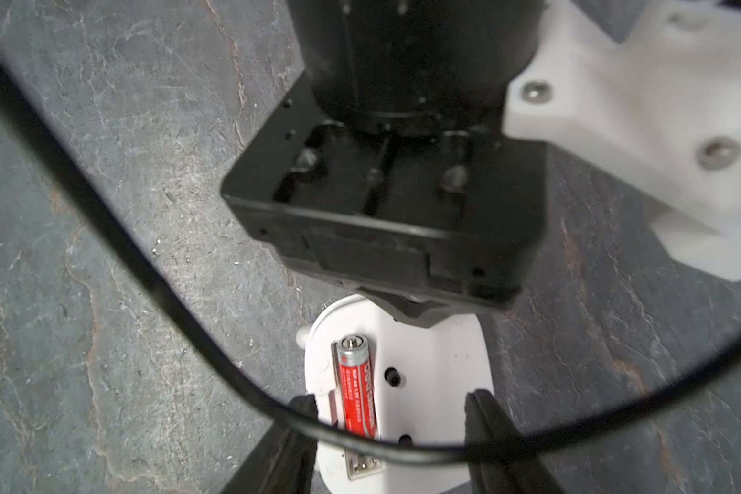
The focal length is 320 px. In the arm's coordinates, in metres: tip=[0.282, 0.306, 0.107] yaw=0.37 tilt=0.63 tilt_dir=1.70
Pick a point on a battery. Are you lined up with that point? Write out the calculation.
Battery: pixel (355, 364)
Where the gripper would land if it went straight down: (371, 369)
Offset right in the image ≈ -0.007 m
Offset up in the image ≈ 0.003 m
Image right, in the arm's axes = (cos(yaw), sin(yaw)) = (cos(0.37), sin(0.37)) = (0.932, 0.362)
Image up, in the arm's axes = (-sin(yaw), cos(yaw)) = (-0.362, 0.932)
Move = offset right · image right + offset up · image up = -0.007 · (0.932, 0.362) + 0.003 · (-0.362, 0.932) = (-0.008, 0.000) m
Target = tip + move = (0.282, 0.306) + (-0.008, 0.000) = (0.274, 0.306) m
Length of the move = √((-0.008)² + 0.000²) = 0.008 m
Lined up (within 0.02 m)? 0.008 < 0.02, so yes
